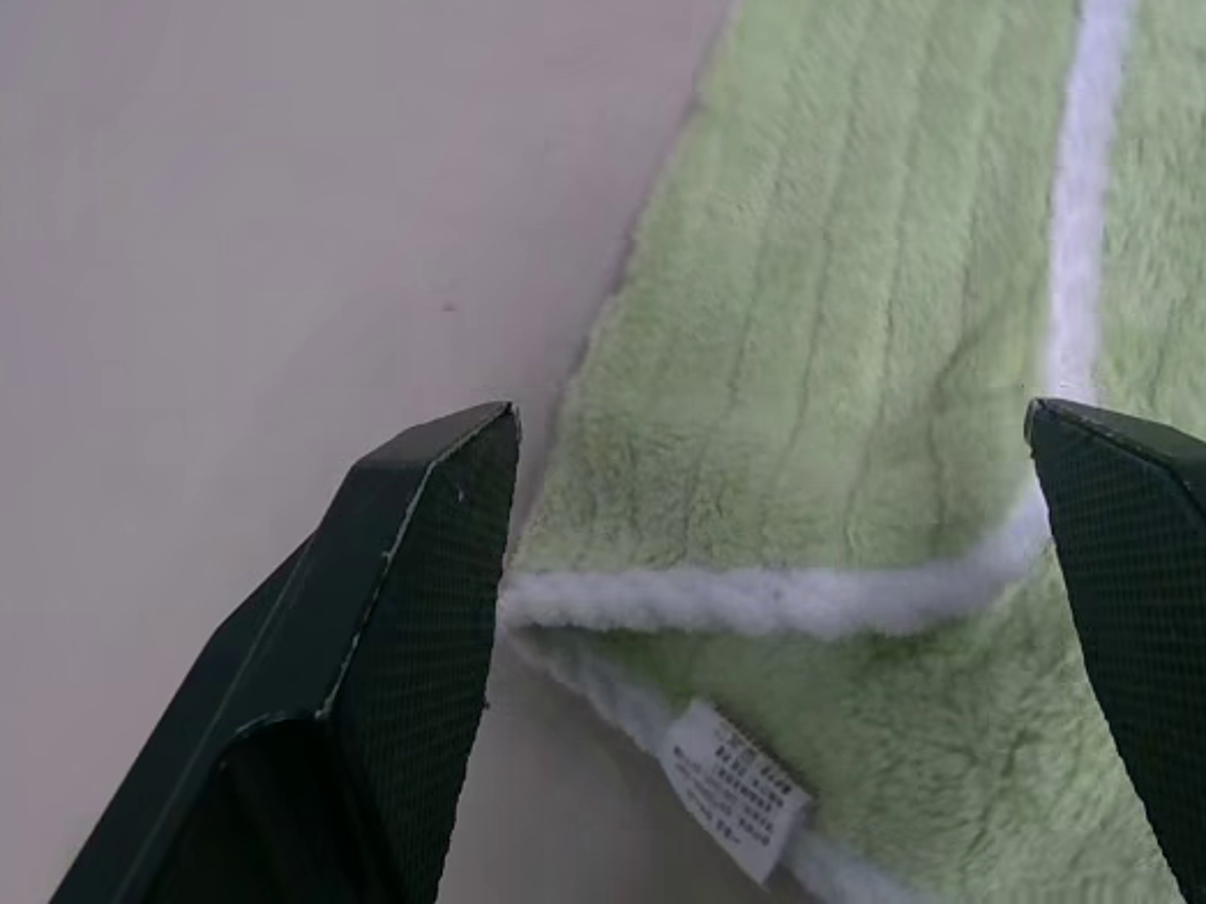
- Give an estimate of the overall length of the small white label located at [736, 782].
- 0.8 in
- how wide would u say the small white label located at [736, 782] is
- 0.5 in
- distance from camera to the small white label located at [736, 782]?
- 4.6 in
